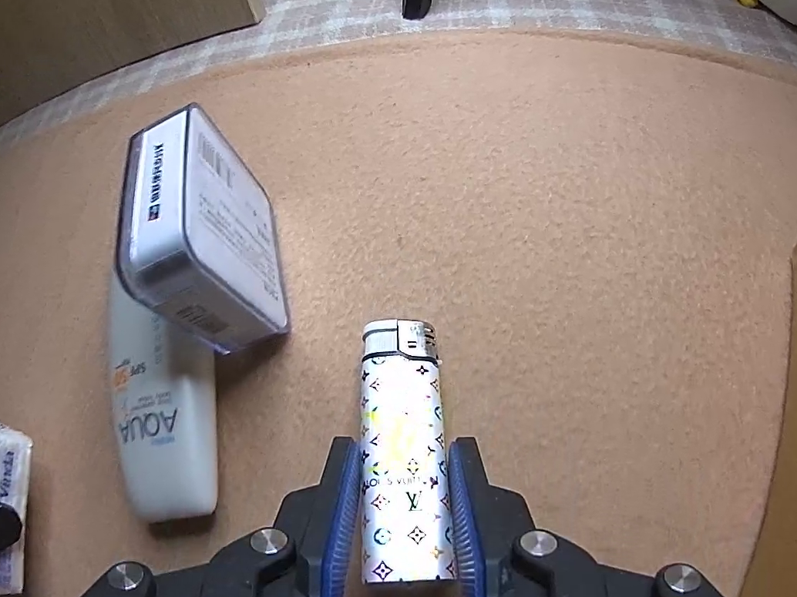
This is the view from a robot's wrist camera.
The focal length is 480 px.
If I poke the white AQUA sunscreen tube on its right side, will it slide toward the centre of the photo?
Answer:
no
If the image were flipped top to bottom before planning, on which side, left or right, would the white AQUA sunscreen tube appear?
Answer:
left
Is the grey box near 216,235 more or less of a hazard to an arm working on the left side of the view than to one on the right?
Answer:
more
